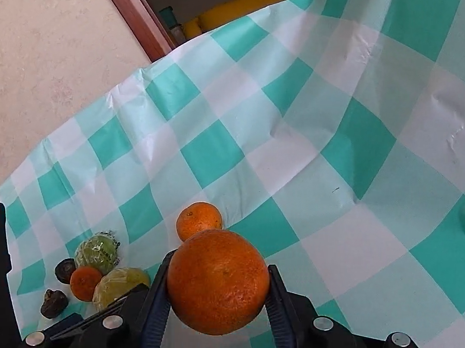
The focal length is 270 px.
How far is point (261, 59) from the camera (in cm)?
27.3
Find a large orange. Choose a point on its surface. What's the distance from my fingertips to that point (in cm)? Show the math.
Where the fingertips would meet: at (219, 280), depth ≈ 12.9 cm
Large orange: at (218, 281), depth ≈ 9.7 cm
Ahead = object depth − fingertip depth = 9.7 − 12.9 = -3.2 cm
Right of the fingertips ≈ -0.1 cm
Down from the fingertips ≈ -0.9 cm
Distance = √(ahead² + right² + down²) = √((-3.2)² + (-0.1)² + (-0.9)²) = 3.3 cm
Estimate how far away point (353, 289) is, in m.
0.141
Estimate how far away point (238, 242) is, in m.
0.109
